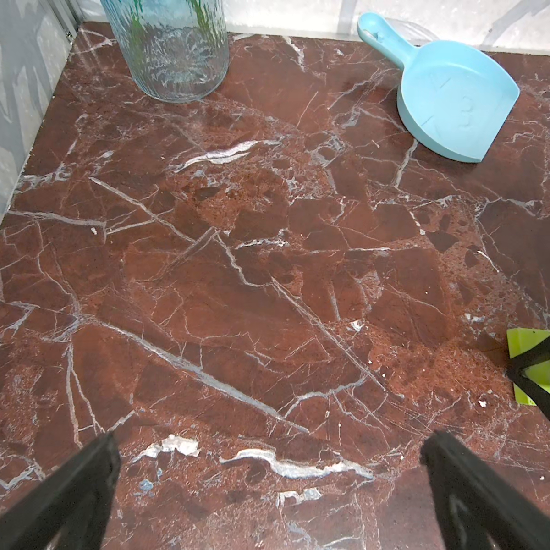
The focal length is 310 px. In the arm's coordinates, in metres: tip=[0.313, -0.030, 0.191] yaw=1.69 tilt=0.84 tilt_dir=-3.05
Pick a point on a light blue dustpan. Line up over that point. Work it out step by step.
Light blue dustpan: at (458, 92)
Where the gripper would land: (265, 418)
Error right in the image ≈ 0.238 m
Error up in the image ≈ 0.344 m
Image right, in the arm's axes = (cos(yaw), sin(yaw)) = (cos(1.69), sin(1.69)) = (-0.119, 0.993)
Image up, in the arm's axes = (-sin(yaw), cos(yaw)) = (-0.993, -0.119)
Move = error right × image right + error up × image up = 0.238 × (-0.119, 0.993) + 0.344 × (-0.993, -0.119) = (-0.370, 0.195) m
New position = tip + move = (0.313, -0.030) + (-0.370, 0.195) = (-0.057, 0.165) m
Length of the move = √((-0.370)² + 0.195²) = 0.418 m
Lined up before the move (within 0.02 m)? 0.418 ≥ 0.02, so no
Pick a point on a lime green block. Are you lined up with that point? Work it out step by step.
Lime green block: at (522, 338)
Where the gripper would land: (265, 418)
Error right in the image ≈ 0.229 m
Error up in the image ≈ 0.060 m
Image right, in the arm's axes = (cos(yaw), sin(yaw)) = (cos(1.69), sin(1.69)) = (-0.119, 0.993)
Image up, in the arm's axes = (-sin(yaw), cos(yaw)) = (-0.993, -0.119)
Move = error right × image right + error up × image up = 0.229 × (-0.119, 0.993) + 0.060 × (-0.993, -0.119) = (-0.087, 0.220) m
New position = tip + move = (0.313, -0.030) + (-0.087, 0.220) = (0.226, 0.190) m
Length of the move = √((-0.087)² + 0.220²) = 0.237 m
Lined up (within 0.02 m)? 0.237 ≥ 0.02, so no
